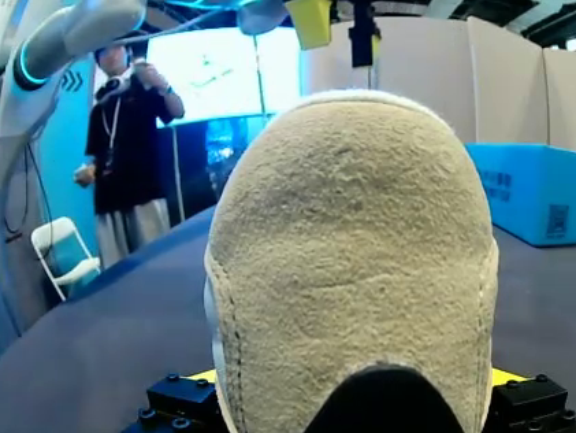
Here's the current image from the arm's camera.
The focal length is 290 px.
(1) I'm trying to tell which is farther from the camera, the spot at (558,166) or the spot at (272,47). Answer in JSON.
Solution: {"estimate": "spot at (272,47)"}
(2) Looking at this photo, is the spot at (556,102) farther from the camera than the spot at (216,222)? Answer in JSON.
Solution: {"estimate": true}
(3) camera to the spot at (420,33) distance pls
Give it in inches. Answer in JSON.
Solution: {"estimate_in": 58.6}
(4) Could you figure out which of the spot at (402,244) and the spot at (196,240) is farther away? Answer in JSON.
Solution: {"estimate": "spot at (196,240)"}
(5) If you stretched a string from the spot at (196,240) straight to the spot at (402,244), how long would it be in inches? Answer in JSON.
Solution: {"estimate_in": 18.6}
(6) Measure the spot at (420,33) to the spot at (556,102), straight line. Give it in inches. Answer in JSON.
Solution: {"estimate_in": 47.0}
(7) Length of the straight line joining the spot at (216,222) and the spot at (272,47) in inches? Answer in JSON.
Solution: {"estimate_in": 79.2}
